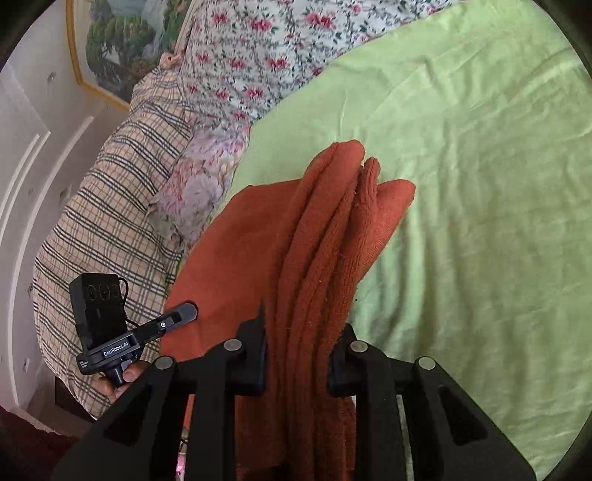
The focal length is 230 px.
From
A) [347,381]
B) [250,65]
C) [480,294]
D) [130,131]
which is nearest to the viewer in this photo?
[347,381]

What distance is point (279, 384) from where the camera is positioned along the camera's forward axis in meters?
0.07

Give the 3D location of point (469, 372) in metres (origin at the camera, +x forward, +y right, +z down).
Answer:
(0.076, 0.088, 0.064)

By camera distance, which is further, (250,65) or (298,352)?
(250,65)

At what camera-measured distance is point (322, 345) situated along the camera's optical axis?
7.9 centimetres

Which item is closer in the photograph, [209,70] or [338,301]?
[338,301]

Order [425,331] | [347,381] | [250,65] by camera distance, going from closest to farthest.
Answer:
[347,381], [425,331], [250,65]

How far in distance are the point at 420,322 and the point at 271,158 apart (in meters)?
0.42

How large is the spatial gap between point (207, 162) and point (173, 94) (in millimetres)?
313

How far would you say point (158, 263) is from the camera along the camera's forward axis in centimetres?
62.1

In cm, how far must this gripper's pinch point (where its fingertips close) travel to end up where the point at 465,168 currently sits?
16.7

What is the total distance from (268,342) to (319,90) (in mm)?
440

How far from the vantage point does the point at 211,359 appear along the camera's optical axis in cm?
7.0

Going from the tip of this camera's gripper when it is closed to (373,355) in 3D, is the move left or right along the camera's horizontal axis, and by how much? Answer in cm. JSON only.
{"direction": "right", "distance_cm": 2.7}

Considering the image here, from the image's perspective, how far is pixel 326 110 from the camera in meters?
0.33

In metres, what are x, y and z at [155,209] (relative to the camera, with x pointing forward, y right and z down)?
(0.648, -0.452, -0.116)

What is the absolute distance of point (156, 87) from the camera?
0.58m

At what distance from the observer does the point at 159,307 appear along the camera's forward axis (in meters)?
0.57

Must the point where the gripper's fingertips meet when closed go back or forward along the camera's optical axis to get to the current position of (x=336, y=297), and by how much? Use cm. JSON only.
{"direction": "back", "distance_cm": 4.3}

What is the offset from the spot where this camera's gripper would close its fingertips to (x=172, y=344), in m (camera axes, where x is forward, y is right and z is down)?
(0.049, -0.114, 0.057)

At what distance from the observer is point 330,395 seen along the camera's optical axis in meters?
0.07

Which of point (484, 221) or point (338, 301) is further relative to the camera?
point (484, 221)

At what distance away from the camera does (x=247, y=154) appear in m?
0.59

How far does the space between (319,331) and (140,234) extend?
71.0 centimetres

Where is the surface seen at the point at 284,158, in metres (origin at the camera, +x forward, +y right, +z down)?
(0.404, -0.017, -0.162)

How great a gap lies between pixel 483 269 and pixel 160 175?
2.730 feet
